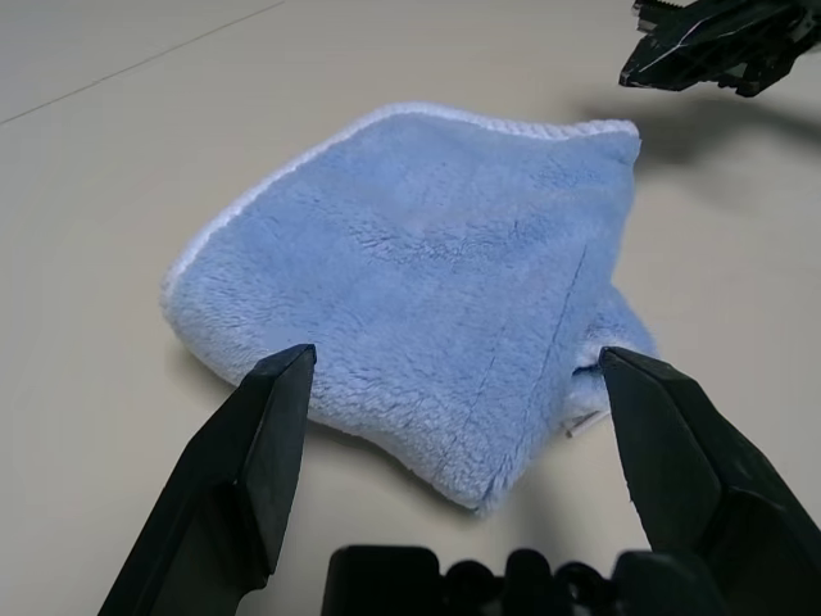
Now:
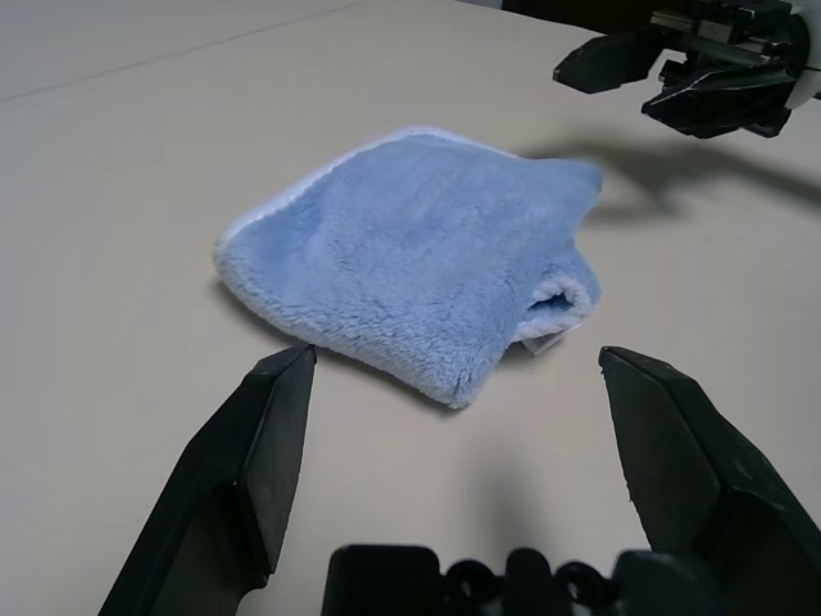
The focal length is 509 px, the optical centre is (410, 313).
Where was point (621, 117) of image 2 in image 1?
hidden
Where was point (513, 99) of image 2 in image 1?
[507, 63]
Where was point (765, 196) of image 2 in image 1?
[810, 155]
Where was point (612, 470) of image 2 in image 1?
hidden
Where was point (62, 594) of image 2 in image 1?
out of view
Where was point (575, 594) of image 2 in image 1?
on the gripper
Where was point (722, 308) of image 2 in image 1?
[785, 310]
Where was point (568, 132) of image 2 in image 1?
[574, 98]
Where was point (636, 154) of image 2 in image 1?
[655, 118]
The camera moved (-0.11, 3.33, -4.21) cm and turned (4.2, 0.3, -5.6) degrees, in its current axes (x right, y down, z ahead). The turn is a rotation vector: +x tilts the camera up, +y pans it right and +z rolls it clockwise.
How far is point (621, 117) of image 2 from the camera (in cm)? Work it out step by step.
Match in image 1: hidden, so can't triangulate
Depth by eye ≈ 45.0 cm
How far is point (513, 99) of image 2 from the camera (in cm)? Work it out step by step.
Match in image 1: (507, 63)
Lens distortion: small
With the camera's turn undone = (507, 63) rotated by (-4.2, -0.3, 5.6) degrees = (523, 118)
Parallax in y = 118 - 99 = 19 px
Pixels from centre = 118 - 313 = -195 px
Depth = (focal length * move down - pixels from centre * move ahead) / parallax = (509 * 3.33 - (-195) * (-4.21)) / 19 = (1694.97 - 820.95) / 19 = 874.02 / 19 = 46.0 cm
